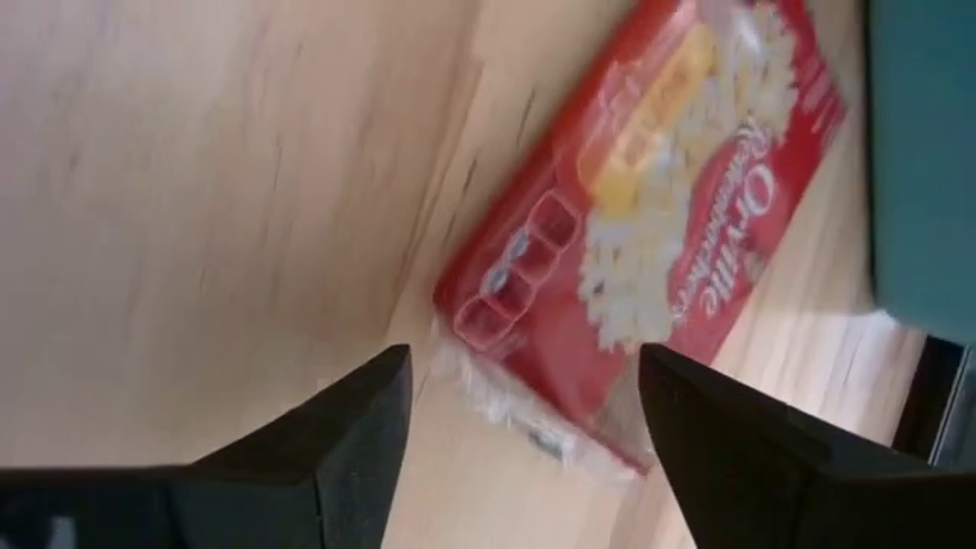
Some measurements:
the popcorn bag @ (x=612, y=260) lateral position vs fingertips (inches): right 1
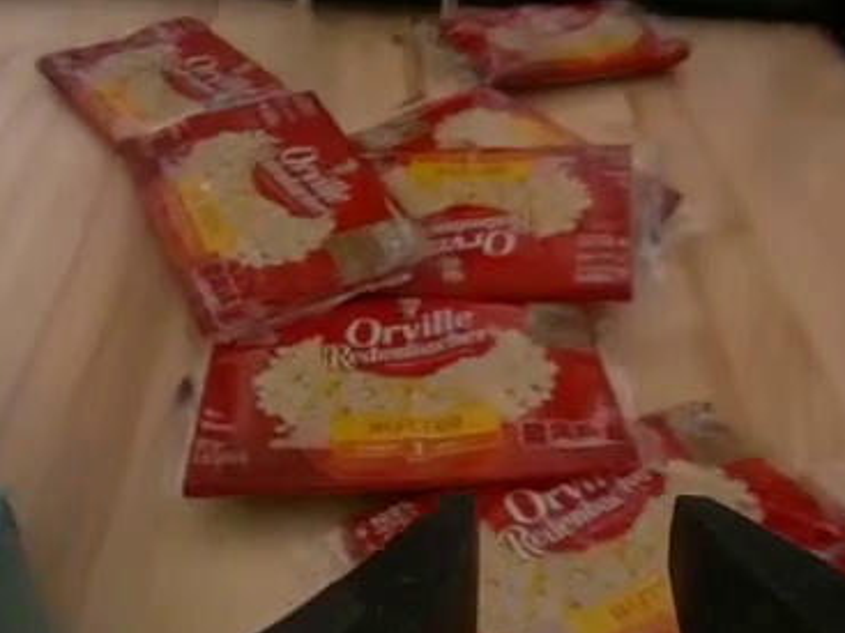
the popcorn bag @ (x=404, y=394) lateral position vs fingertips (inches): left 2
